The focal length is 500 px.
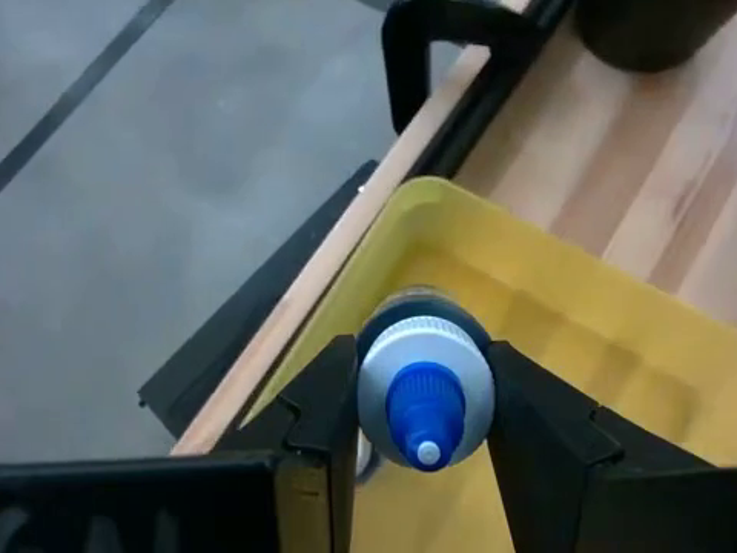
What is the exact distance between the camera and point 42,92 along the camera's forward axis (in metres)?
1.468

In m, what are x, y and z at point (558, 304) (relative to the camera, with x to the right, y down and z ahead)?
(0.104, 0.016, 0.268)

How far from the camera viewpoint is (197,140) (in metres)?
1.346

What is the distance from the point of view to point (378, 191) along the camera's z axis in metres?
0.301

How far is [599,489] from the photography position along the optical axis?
5.8 cm

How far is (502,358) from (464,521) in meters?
0.188

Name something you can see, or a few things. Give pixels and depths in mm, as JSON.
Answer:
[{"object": "blue cap", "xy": [424, 403], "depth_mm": 80}]

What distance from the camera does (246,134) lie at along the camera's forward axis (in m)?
1.329

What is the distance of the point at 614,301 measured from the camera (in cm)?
23.6

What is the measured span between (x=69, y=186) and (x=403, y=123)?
1.274 metres

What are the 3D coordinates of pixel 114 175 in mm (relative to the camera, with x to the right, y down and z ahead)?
(-675, -268, 1351)

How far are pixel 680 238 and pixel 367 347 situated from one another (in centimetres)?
24.5

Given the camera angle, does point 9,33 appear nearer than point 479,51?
No

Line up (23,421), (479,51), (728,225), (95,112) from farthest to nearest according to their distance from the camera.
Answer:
(95,112)
(23,421)
(479,51)
(728,225)

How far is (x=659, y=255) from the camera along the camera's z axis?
0.270 m

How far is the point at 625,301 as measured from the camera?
229mm

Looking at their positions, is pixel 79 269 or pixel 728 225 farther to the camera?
pixel 79 269

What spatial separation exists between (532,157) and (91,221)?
1.309 metres
